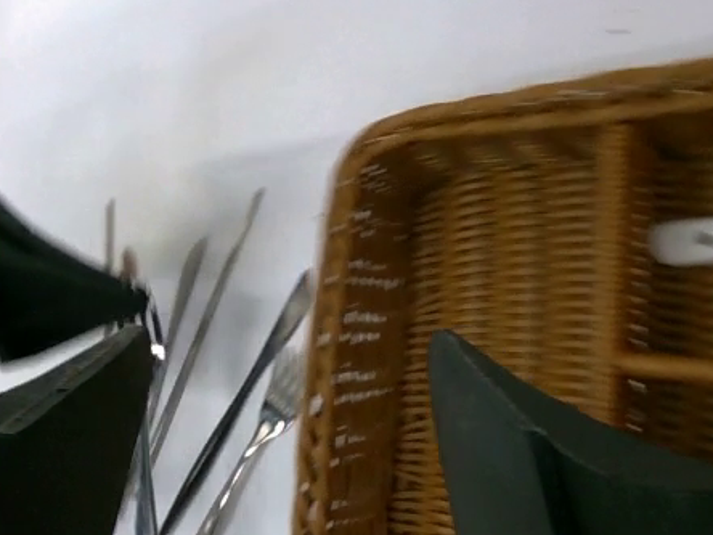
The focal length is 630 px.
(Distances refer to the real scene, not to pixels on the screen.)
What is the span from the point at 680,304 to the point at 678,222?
0.03 metres

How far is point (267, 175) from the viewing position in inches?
16.20

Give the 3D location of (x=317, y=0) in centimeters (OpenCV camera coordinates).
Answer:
(-2.6, -17.5, 40.9)

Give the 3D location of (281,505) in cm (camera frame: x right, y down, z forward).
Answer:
(-4.4, 13.8, 36.6)

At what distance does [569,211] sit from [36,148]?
0.52 m

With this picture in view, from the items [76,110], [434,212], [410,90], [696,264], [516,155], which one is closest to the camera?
[696,264]

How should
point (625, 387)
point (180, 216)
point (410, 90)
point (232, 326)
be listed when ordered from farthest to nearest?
point (180, 216), point (232, 326), point (410, 90), point (625, 387)

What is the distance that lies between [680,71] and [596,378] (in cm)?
10.9

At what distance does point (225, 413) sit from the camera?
0.40m

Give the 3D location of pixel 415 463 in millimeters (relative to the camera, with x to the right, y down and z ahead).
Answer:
(28, 96, 314)

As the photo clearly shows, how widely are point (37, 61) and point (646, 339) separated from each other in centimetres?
63.0

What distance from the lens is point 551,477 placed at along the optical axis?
2.90 inches

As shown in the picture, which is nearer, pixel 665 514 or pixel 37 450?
pixel 665 514

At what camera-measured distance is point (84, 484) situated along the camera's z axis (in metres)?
0.10

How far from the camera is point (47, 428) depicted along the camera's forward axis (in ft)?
0.29

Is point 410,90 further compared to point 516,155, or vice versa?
point 410,90

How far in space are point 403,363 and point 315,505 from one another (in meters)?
0.08

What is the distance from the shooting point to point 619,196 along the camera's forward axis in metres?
0.23

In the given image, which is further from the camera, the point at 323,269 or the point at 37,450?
the point at 323,269

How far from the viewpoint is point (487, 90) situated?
331mm

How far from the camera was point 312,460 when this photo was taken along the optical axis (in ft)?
0.94

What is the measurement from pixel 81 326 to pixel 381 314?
6.59 inches

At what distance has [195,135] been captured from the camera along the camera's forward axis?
46.1 centimetres
